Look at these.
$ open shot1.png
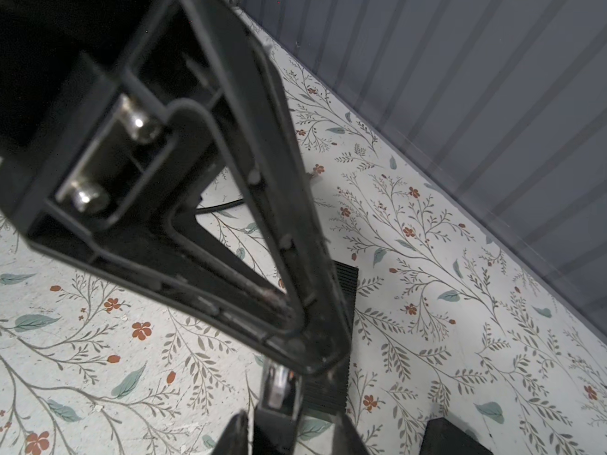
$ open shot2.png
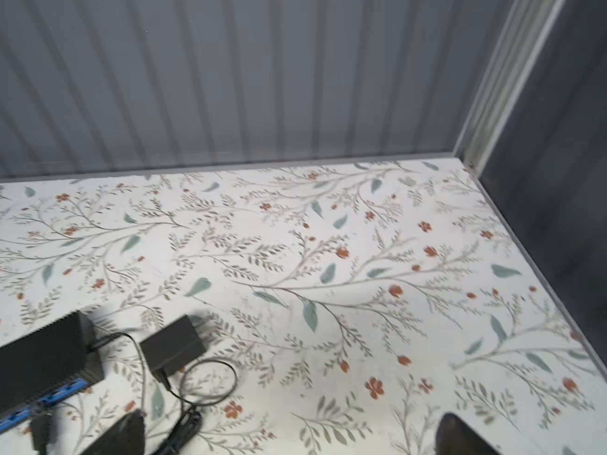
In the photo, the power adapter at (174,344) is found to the left of the gripper.
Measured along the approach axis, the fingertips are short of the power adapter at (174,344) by 15.9 cm.
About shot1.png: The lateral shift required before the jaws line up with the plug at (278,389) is 0.3 cm to the left.
